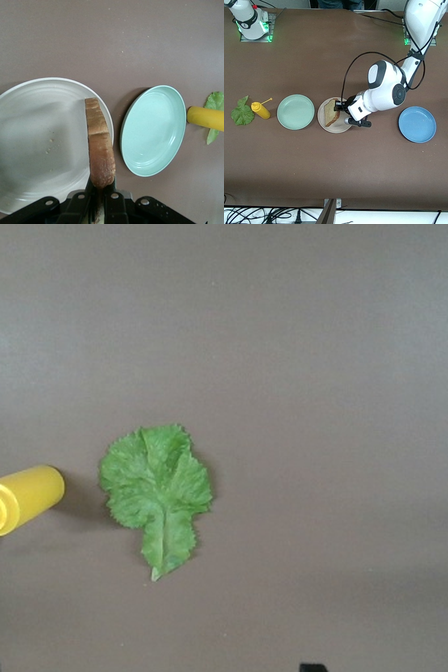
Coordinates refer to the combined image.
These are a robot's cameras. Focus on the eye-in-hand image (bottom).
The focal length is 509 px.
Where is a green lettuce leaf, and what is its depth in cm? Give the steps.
Location: (157, 488)
Edge pixels: (128, 433), (190, 553)
Apparent size = √((190 − 128)² + (553 − 433)²) = 135 px
Actual size ≈ 14.7 cm
Distance from the camera = focal length × actual size / apparent size = 509 × 14.7 / 135 = 55.4 cm
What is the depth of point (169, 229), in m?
0.513
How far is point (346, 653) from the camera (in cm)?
57.4
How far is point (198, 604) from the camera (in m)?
0.578
